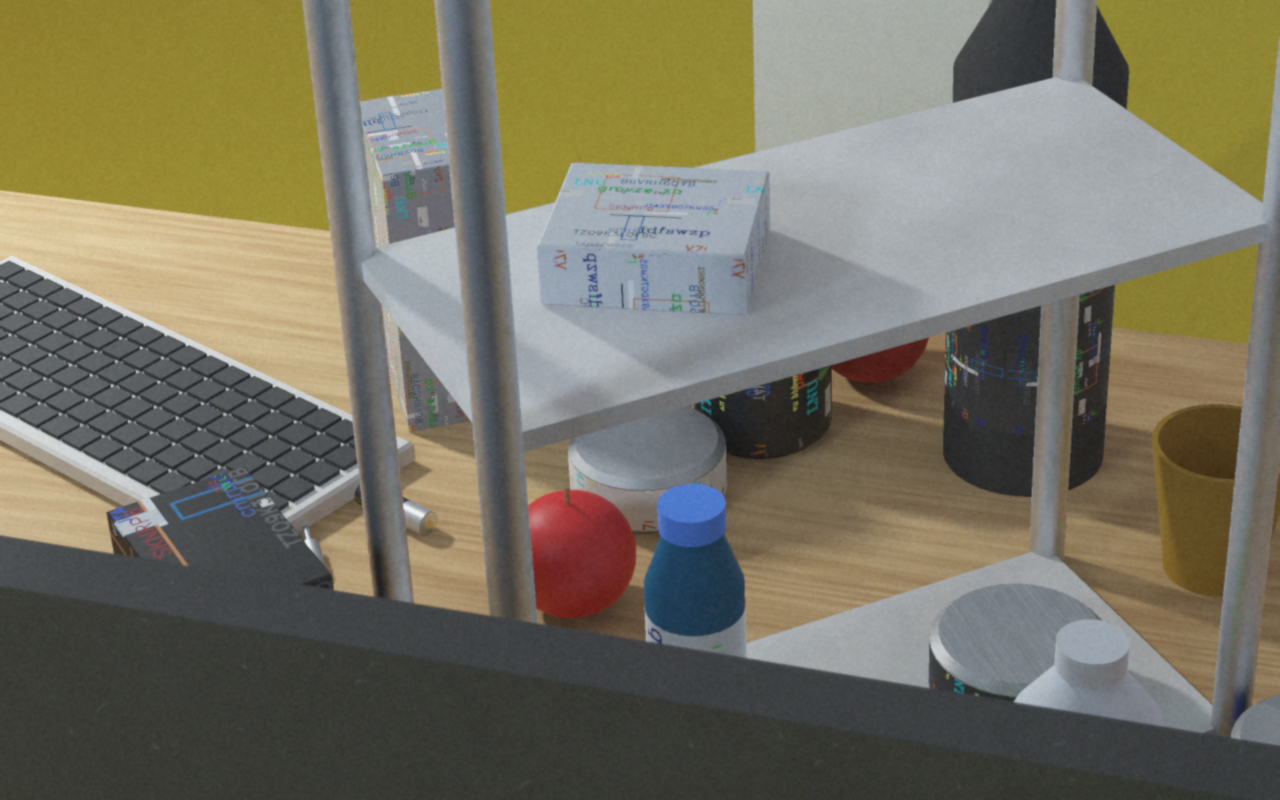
**Question:** what is distance of the cup at (1196, 496) to the camera
In feet, please.
**Answer:** About 4.2 ft

**Question:** what is distance of the can at (649, 462) to the camera
In feet, please.
**Answer:** About 4.5 ft

**Question:** what is distance of the box at (655, 238) to the camera
In feet, please.
**Answer:** About 3.3 ft

**Question:** what is distance of the keyboard at (158, 405) to the camera
In feet, please.
**Answer:** About 4.8 ft

**Question:** what is distance of the surface at (589, 192) to the camera
In feet, please.
**Answer:** About 3.5 ft

**Question:** what is distance of the surface at (387, 53) to the camera
In feet, please.
**Answer:** About 13.6 ft

**Question:** From where this photo was taken, how far away is the surface at (502, 5)? In feet, please.
**Answer:** About 14.1 ft

**Question:** How much deeper does the surface at (726, 23) sit in the image than the surface at (868, 379)? In feet, please.
**Answer:** About 8.9 ft

